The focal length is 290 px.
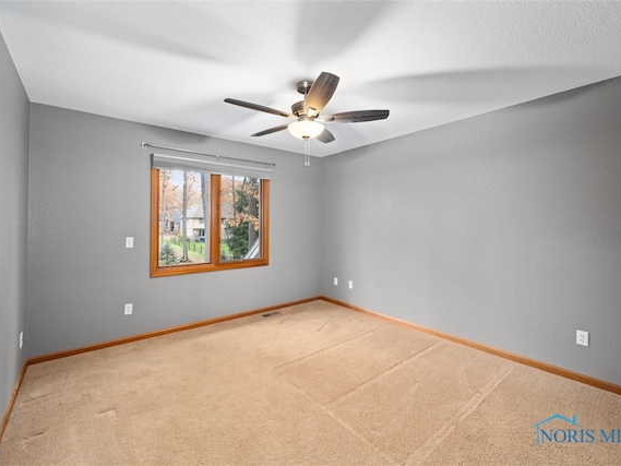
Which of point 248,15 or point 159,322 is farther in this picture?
point 159,322

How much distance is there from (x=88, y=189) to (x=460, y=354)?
4.05 metres

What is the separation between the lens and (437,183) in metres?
3.42

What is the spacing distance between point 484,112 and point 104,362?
4.36m

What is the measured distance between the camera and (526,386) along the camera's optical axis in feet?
7.85

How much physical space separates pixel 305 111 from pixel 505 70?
1.48m

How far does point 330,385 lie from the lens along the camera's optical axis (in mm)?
2346

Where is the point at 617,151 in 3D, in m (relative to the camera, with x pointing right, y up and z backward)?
(2.33, 0.62, -2.31)

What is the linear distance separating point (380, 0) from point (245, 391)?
2.64 m

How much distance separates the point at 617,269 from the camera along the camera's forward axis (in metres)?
2.32

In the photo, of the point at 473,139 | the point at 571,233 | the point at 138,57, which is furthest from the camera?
the point at 473,139

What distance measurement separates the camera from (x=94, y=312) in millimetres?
2903

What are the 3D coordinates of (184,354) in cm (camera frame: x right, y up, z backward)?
(-123, -119, -284)

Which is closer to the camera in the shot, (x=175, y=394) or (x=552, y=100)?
(x=175, y=394)

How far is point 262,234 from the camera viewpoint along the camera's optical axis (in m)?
4.26

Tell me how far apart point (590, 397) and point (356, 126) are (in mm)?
3090

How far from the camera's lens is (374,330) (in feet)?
11.7

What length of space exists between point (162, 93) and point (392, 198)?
2.82 metres

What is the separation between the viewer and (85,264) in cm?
286

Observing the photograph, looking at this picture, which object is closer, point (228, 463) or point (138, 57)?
point (228, 463)

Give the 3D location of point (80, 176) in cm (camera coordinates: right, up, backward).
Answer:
(-226, 56, -281)

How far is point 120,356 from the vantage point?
109 inches

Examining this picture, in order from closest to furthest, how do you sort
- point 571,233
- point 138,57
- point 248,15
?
point 248,15, point 138,57, point 571,233
